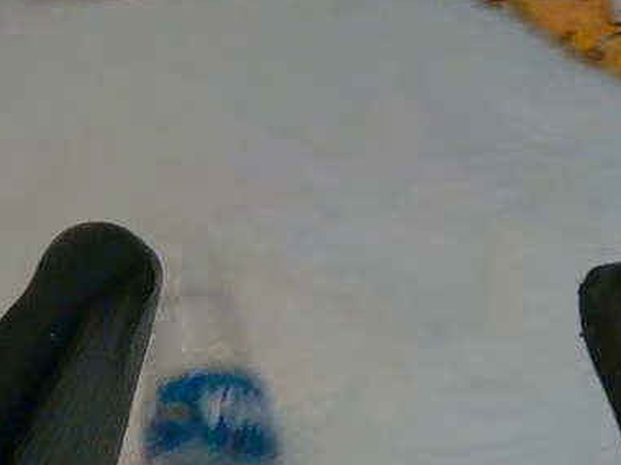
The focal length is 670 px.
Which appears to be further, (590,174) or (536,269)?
(590,174)

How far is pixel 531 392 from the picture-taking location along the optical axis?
0.349 m

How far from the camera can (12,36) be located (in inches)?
33.52

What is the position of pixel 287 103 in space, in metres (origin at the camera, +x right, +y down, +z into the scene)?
(-0.022, -0.123, 0.644)

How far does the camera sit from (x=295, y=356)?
380 millimetres

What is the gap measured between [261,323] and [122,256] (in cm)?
31.4

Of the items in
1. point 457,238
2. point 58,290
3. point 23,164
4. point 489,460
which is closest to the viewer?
point 58,290

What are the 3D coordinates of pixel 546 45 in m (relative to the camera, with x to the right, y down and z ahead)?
(0.254, -0.202, 0.718)

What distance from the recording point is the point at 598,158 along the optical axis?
527 mm

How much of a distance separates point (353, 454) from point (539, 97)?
422mm

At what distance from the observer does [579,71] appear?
66.1 cm

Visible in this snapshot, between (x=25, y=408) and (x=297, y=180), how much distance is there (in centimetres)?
47.2

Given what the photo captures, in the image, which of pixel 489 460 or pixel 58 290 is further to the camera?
pixel 489 460

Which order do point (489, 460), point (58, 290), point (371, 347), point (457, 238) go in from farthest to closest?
point (457, 238)
point (371, 347)
point (489, 460)
point (58, 290)

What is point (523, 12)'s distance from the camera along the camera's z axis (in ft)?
2.574

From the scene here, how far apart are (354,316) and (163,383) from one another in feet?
0.440

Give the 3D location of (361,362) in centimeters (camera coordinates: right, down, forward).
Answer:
(2.8, 7.3, 37.4)

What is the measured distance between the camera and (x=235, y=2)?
2.948ft

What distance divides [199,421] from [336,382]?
0.098 metres

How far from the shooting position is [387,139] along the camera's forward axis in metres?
0.574

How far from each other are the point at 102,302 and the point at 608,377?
7.2cm

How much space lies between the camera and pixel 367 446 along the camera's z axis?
33.0cm

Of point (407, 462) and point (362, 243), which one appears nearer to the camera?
point (407, 462)
